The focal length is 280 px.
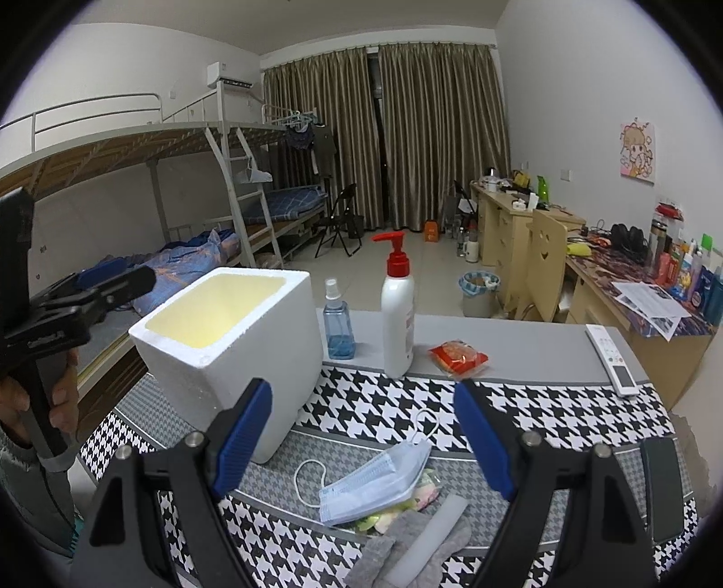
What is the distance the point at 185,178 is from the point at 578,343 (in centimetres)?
323.5

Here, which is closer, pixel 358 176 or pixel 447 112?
pixel 447 112

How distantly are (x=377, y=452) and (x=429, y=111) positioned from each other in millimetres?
3803

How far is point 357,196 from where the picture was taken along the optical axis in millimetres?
3639

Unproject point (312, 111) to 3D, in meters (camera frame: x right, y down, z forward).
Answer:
(-0.673, -2.669, 3.036)

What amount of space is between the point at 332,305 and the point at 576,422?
38.6cm

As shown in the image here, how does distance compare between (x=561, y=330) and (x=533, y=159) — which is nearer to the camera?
(x=561, y=330)

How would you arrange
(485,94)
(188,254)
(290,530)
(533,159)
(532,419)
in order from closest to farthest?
1. (290,530)
2. (532,419)
3. (188,254)
4. (533,159)
5. (485,94)

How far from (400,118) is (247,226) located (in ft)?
7.715

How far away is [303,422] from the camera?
0.328 m

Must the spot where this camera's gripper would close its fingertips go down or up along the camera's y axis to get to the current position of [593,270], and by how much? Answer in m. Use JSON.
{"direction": "up", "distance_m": 0.157}

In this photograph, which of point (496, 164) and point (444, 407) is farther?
point (496, 164)

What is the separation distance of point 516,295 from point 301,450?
1809 millimetres

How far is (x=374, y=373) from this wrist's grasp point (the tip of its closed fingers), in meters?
0.276

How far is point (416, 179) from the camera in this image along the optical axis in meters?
3.299

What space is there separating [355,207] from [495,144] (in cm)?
212.8

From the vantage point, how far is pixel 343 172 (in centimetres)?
349.8

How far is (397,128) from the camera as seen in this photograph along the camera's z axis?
3.054m

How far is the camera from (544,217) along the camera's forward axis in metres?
0.907

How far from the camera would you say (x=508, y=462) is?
2.54 inches

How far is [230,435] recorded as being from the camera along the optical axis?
0.076 meters

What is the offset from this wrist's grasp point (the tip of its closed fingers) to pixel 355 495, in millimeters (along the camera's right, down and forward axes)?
(-7, 132, 78)

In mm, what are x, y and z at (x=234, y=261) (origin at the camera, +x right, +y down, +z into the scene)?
(-958, -347, 1907)

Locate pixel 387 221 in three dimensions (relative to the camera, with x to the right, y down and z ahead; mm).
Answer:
(373, -1265, 3913)

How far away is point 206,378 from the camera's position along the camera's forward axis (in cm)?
19.3

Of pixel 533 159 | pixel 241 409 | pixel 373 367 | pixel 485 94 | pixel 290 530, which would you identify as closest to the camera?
pixel 241 409

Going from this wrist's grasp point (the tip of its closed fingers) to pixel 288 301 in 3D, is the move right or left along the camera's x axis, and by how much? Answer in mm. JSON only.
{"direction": "left", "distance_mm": 78}
